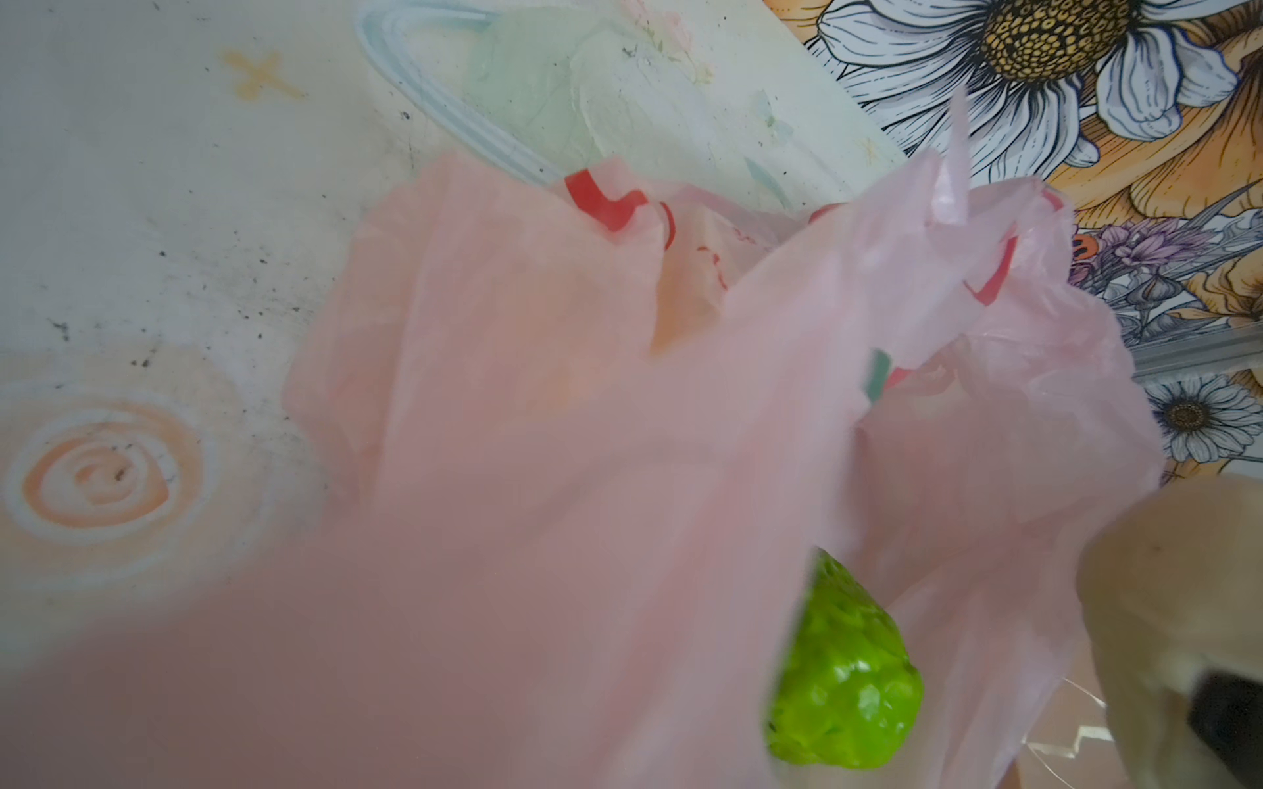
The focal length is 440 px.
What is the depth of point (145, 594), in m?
0.113
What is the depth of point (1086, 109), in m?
0.411
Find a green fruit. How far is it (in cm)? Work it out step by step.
Location: (848, 694)
Endpoints: (789, 651), (922, 691)
Apparent size = √((922 - 789)² + (691 - 651)²) = 139 px
Actual size ≈ 4.7 cm
Distance from the camera = focal length · actual size / apparent size = 440 · 4.7 / 139 = 14.9 cm
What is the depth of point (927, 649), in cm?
20.0
